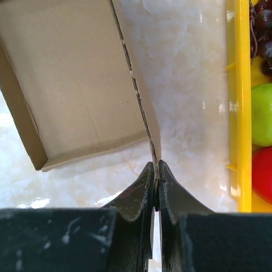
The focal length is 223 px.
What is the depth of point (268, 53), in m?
0.245
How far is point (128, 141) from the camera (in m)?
0.275
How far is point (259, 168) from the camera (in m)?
0.253
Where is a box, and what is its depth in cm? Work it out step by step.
Location: (67, 74)
Endpoints: (1, 89), (123, 53)
Span in pixels = √((123 − 1)² + (89 − 53)²) = 127 px
Physical span ≈ 14.0 cm
Depth = focal length × physical span / span in pixels = 223 × 14.0 / 127 = 24.6 cm
